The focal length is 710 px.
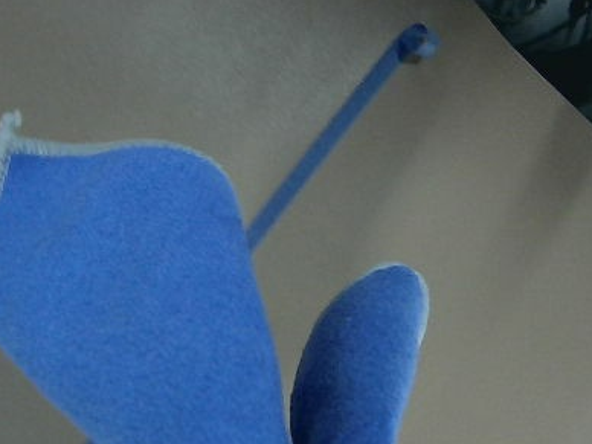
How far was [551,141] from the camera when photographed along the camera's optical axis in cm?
41.3

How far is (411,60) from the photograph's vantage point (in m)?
0.387

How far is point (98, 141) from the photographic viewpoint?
0.337 metres

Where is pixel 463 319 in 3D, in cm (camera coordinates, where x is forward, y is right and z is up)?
(39.6, 9.2, -5.4)

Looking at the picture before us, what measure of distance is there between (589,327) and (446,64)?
17.5 cm

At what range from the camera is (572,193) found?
417mm

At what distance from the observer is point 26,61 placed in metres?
0.328

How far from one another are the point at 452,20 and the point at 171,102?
16.2cm

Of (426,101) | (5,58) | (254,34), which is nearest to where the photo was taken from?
(5,58)

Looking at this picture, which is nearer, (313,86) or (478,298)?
(313,86)

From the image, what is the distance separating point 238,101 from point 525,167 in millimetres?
169

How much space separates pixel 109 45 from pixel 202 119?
57 millimetres

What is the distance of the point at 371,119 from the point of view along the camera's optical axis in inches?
14.96

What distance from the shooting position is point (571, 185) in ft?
1.368

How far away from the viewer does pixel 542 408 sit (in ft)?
1.348

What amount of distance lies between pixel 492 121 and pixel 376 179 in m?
0.077

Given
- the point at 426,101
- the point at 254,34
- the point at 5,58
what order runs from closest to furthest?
the point at 5,58, the point at 254,34, the point at 426,101

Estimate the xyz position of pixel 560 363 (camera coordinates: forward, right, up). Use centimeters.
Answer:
(41.5, 15.3, -8.2)

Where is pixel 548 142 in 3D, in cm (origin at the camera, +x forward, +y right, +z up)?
(41.2, 14.4, 4.5)

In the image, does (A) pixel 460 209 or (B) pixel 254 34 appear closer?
(B) pixel 254 34

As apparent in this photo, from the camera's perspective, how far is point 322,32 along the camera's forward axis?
37.2 centimetres

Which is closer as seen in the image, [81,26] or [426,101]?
[81,26]

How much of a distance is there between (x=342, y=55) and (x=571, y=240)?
17.2 centimetres
